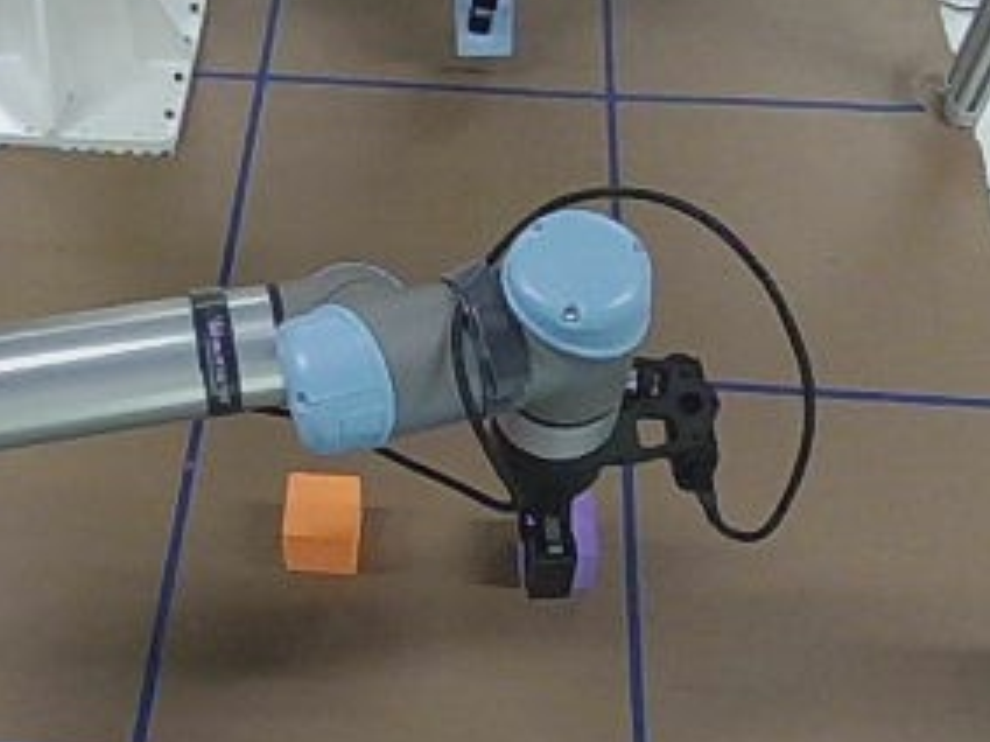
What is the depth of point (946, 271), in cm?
131.4
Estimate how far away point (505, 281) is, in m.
0.66
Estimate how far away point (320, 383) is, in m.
0.64
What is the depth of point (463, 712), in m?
1.05
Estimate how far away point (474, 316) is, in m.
0.65
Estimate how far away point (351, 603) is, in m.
1.10
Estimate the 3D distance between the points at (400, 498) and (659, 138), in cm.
54.7
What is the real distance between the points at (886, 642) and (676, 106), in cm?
65.6
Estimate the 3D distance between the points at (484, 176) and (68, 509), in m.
0.57
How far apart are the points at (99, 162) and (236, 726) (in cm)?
65.8
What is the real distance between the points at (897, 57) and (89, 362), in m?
1.13
